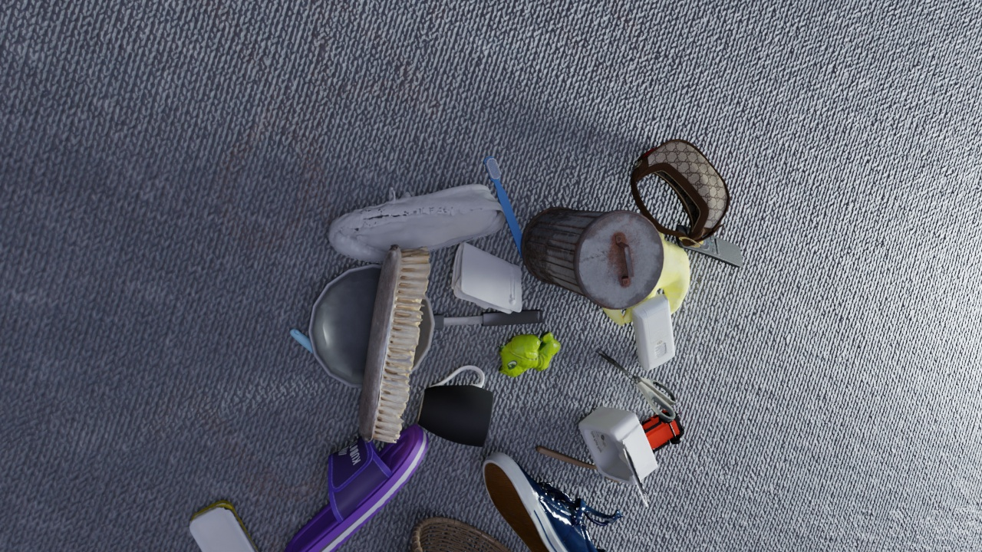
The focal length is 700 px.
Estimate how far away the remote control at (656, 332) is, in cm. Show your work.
Edge pixels: (648, 298), (658, 366)
True size across the view ≈ 10.9 cm
Size in pixels = √((658 − 648)² + (366 − 298)²) = 69 px
Distance = focal length × true size / size in pixels = 700 × 10.9 / 69 = 110.6 cm
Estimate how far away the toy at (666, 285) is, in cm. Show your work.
Edge pixels: (681, 247), (619, 325)
True size across the view ≈ 15.7 cm
Size in pixels = √((681 − 619)² + (325 − 247)²) = 100 px
Distance = focal length × true size / size in pixels = 700 × 15.7 / 100 = 109.9 cm
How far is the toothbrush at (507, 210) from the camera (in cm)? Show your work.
Edge pixels: (485, 157), (521, 251)
True size across the view ≈ 15.0 cm
Size in pixels = √((521 − 485)² + (251 − 157)²) = 101 px
Distance = focal length × true size / size in pixels = 700 × 15.0 / 101 = 104.0 cm
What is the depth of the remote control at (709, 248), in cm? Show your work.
Edge pixels: (676, 231), (742, 255)
True size across the view ≈ 11.3 cm
Size in pixels = √((742 − 676)² + (255 − 231)²) = 70 px
Distance = focal length × true size / size in pixels = 700 × 11.3 / 70 = 113.0 cm
